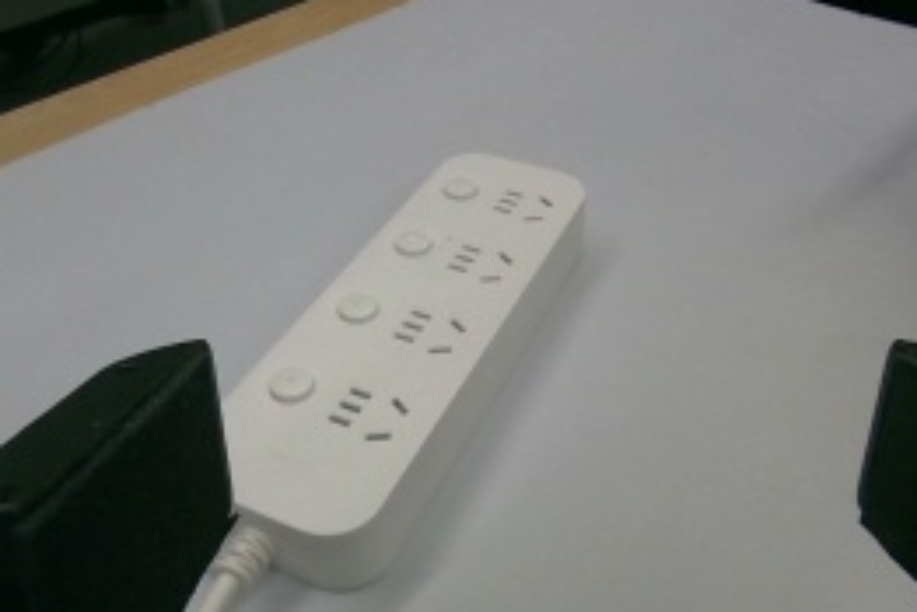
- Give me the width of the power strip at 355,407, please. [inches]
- Maybe 2.9 inches.
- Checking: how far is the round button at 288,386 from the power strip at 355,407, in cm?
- Just about 2.4 centimeters.
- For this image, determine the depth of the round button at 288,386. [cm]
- Roughly 25.2 centimeters.
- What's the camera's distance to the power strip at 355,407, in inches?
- It's about 9.8 inches away.
